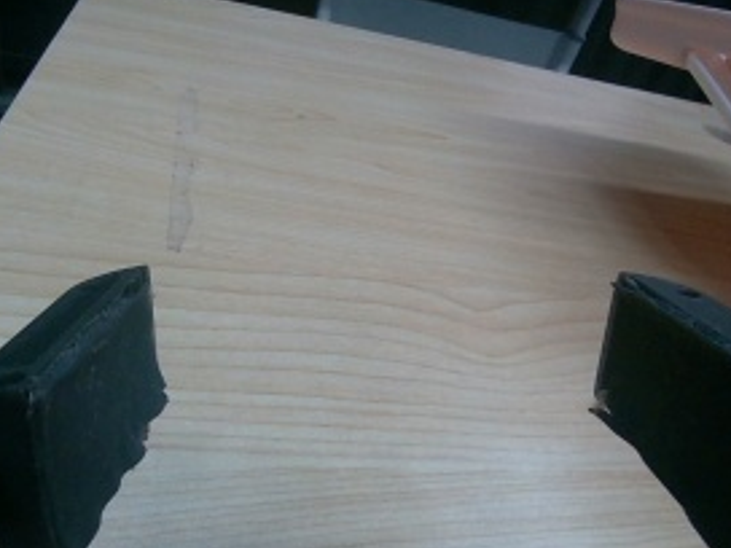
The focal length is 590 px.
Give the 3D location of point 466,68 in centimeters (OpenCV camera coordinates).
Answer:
(8.0, -16.4, 47.5)

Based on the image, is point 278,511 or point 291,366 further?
point 291,366

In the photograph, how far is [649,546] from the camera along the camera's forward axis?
0.567ft

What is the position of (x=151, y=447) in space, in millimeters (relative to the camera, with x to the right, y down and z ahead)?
(-57, 46, 151)

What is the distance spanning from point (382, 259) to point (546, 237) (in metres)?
0.099

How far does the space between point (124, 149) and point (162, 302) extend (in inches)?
3.87

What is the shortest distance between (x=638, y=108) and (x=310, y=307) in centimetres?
42.3

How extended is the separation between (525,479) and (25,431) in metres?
0.153

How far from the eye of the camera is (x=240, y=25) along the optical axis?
0.415 meters

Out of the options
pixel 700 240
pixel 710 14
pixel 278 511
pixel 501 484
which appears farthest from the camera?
pixel 700 240

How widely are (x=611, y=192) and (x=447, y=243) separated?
150mm

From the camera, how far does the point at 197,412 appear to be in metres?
0.163

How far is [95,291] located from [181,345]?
0.104 m

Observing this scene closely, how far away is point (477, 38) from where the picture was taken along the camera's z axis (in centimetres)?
150.6

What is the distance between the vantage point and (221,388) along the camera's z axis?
0.172 metres

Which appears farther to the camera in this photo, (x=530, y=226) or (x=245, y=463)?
(x=530, y=226)

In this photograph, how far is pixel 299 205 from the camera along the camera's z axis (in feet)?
0.850

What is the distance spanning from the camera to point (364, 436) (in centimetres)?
17.4

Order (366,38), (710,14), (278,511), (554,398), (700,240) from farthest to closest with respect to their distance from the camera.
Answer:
1. (366,38)
2. (700,240)
3. (710,14)
4. (554,398)
5. (278,511)

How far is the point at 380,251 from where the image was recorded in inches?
9.79

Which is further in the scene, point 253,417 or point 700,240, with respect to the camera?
point 700,240

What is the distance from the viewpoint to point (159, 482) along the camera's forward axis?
144mm

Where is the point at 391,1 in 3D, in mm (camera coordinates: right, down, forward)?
(62, -690, 1493)
